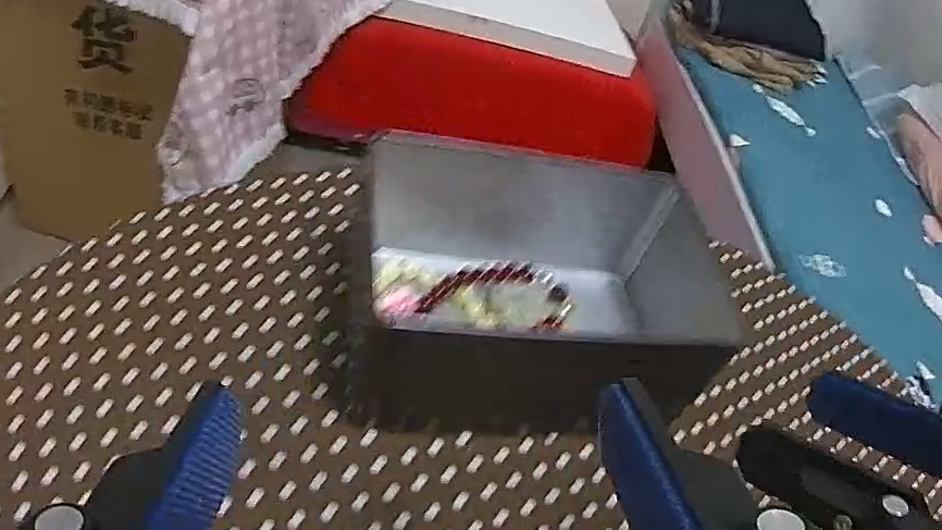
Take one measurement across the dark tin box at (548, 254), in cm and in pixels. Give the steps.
Actual size ≈ 11.4 cm
Edges: (543, 431), (551, 157)
Size in the image = √((551 - 543)² + (431 - 157)²) = 274 px
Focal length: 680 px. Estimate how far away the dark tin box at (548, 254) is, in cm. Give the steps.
Distance = focal length · actual size / size in the image = 680 · 11.4 / 274 = 28.3 cm
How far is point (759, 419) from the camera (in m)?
0.292
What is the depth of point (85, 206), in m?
1.073
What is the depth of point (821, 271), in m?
0.892
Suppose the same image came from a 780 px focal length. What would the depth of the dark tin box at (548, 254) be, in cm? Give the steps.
Distance = focal length · actual size / size in the image = 780 · 11.4 / 274 = 32.5 cm
